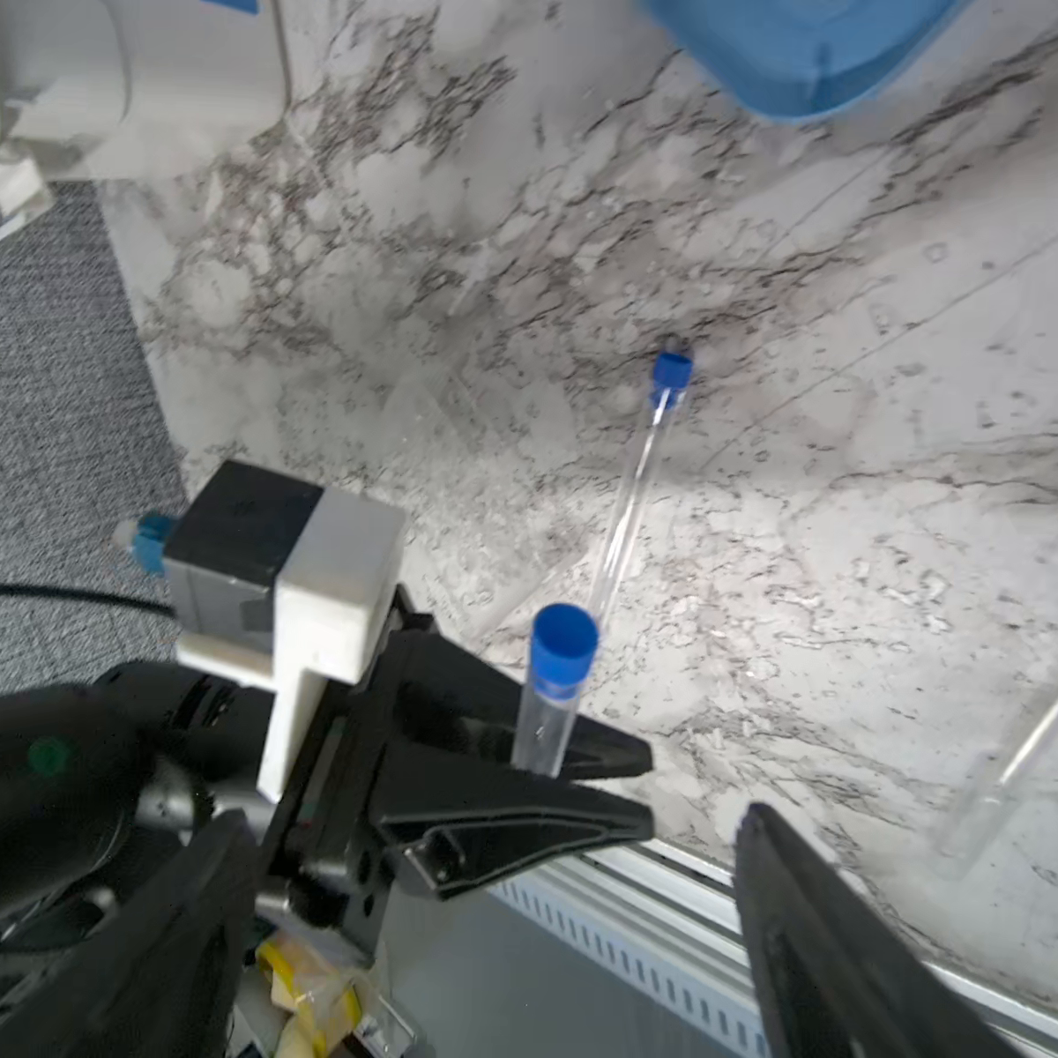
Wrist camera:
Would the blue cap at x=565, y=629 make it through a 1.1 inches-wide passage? yes
